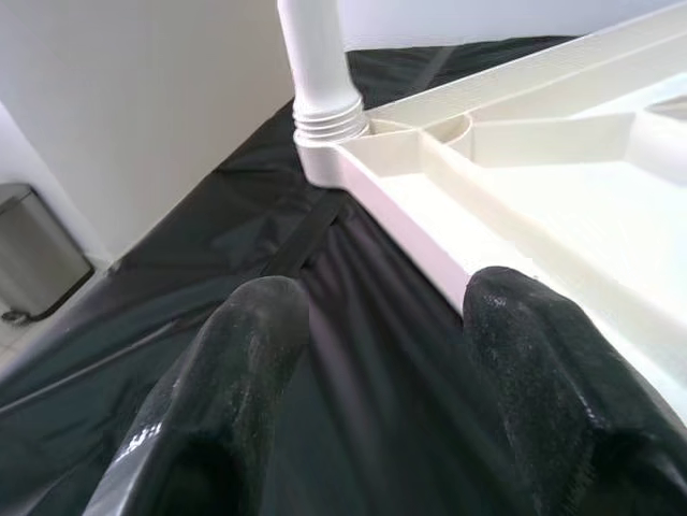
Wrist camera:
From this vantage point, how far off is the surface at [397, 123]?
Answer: Roughly 11.7 inches.
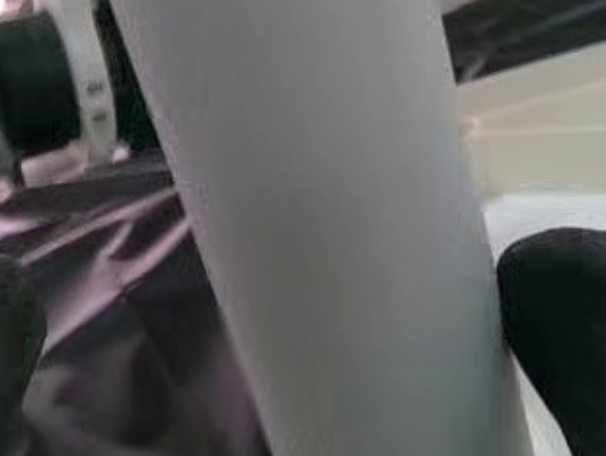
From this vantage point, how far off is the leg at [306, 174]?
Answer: Roughly 3.1 inches.
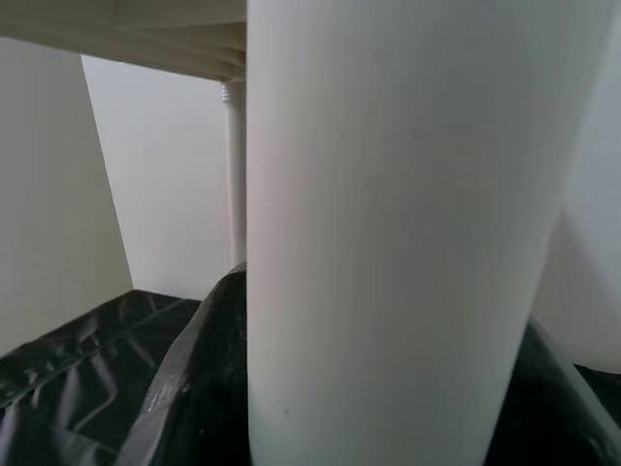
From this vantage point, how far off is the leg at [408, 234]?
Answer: Roughly 2.1 inches.
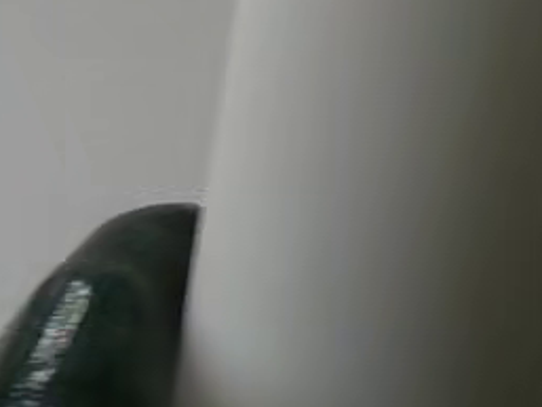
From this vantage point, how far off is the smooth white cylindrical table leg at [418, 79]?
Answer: Roughly 2.4 inches.
